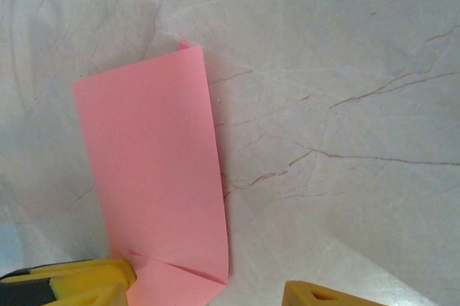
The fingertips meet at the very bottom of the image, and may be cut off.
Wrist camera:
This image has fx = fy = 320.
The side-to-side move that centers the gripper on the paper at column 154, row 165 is 2.4 centimetres to the left.
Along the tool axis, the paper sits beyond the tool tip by 7.9 centimetres.
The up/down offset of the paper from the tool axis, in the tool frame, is 0.9 centimetres up.
